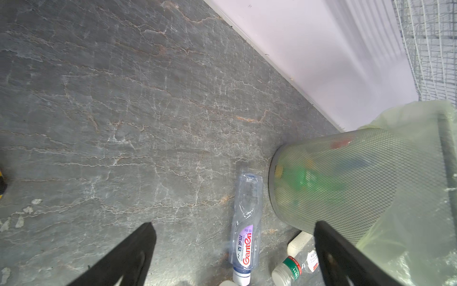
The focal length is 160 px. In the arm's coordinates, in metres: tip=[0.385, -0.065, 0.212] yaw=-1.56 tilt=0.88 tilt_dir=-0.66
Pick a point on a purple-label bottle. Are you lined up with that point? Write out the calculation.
Purple-label bottle: pixel (244, 235)
Spot straight below the gripper: (152, 196)
Error right in the picture ≈ 0.147 m
Error up in the picture ≈ -0.070 m
Picture right, in the arm's axes = (cos(yaw), sin(yaw)) = (cos(-1.56), sin(-1.56)) = (0.011, -1.000)
Picture up, in the arm's axes = (-sin(yaw), cos(yaw)) = (1.000, 0.011)
Move = error right * picture right + error up * picture up = 0.147 * (0.011, -1.000) + (-0.070) * (1.000, 0.011) = (-0.068, -0.148) m
Goal = tip + move = (0.385, -0.065) + (-0.068, -0.148) = (0.317, -0.213) m
Distance to move = sqrt((-0.068)^2 + (-0.148)^2) = 0.163 m
Lined up (within 0.02 m)? 0.163 >= 0.02, so no
